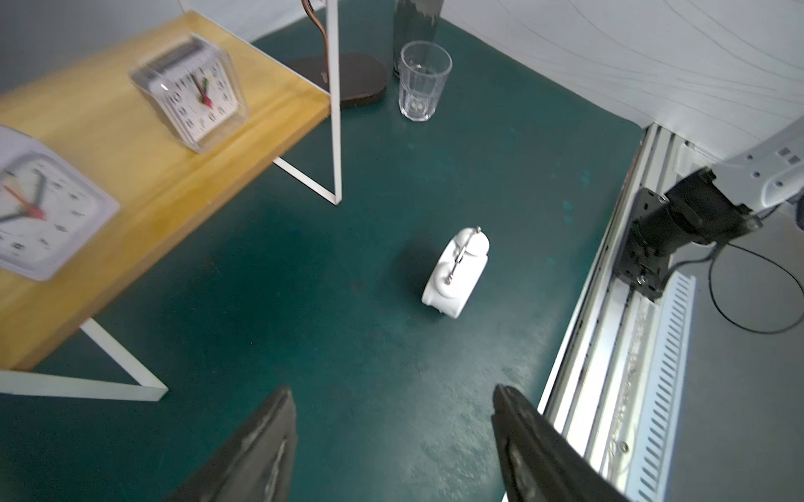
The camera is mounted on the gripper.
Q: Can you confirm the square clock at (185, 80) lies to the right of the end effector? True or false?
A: false
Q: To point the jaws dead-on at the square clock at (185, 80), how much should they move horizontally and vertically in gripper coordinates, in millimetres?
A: To line the gripper up with the square clock at (185, 80) in its own frame, it should move 147 millimetres left and 94 millimetres up.
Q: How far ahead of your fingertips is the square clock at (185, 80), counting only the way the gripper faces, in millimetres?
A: To be level with the square clock at (185, 80), the gripper must still advance 159 millimetres.
